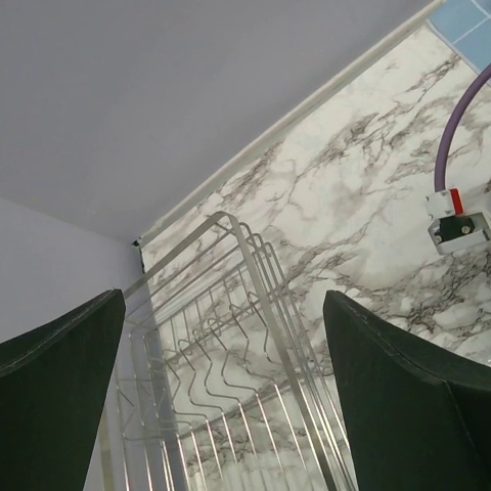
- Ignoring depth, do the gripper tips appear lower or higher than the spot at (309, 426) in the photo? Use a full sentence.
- The gripper tips are higher in the photo.
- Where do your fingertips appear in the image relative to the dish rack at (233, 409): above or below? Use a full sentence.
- In the image, the fingertips are above the dish rack at (233, 409).
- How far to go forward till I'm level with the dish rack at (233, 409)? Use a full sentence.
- Only counting the approach direction, the dish rack at (233, 409) is forward of the fingertip plane by 3.5 in.
